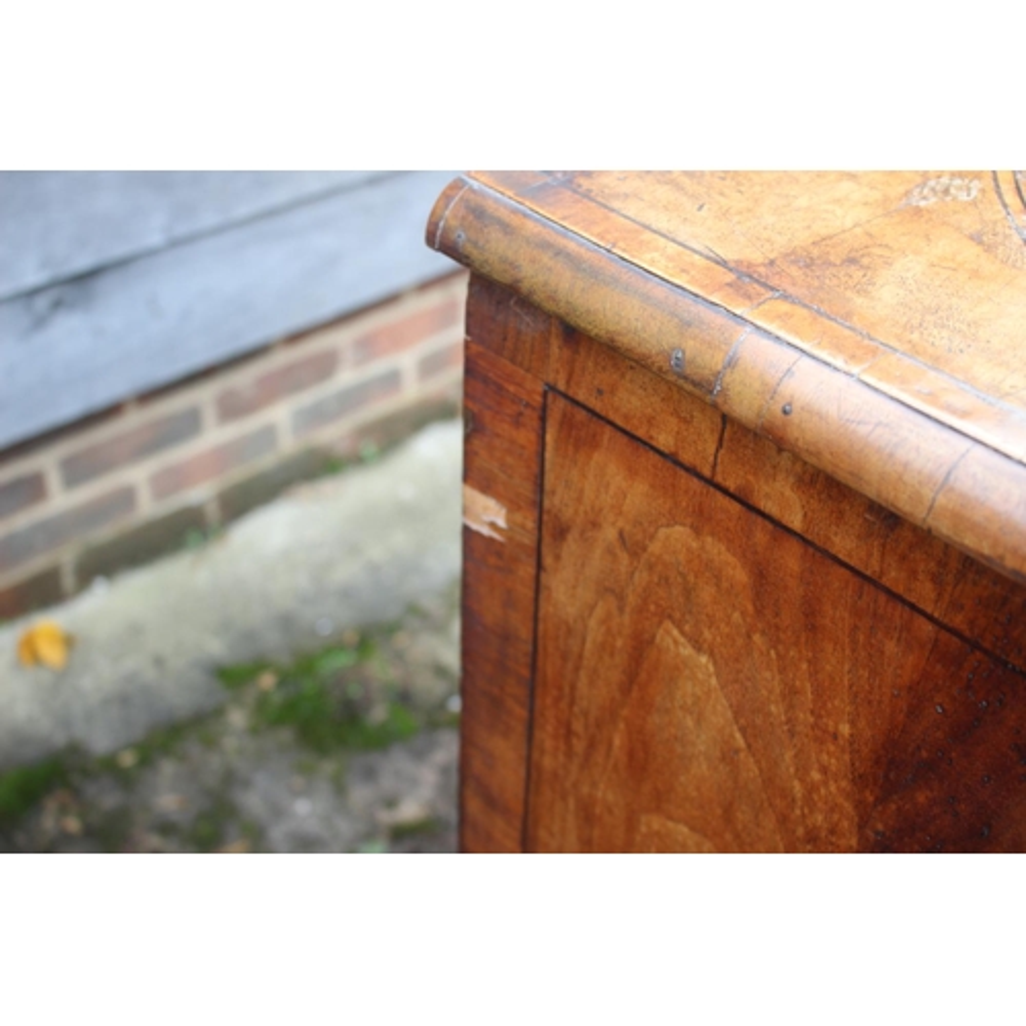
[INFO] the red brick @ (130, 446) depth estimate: 2.57 meters
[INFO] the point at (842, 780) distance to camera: 1.51 meters
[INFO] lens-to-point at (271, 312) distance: 2.57 meters
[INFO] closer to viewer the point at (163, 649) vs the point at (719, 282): the point at (719, 282)
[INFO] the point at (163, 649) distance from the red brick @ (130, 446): 0.27 meters
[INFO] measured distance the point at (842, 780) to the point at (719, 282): 0.39 meters
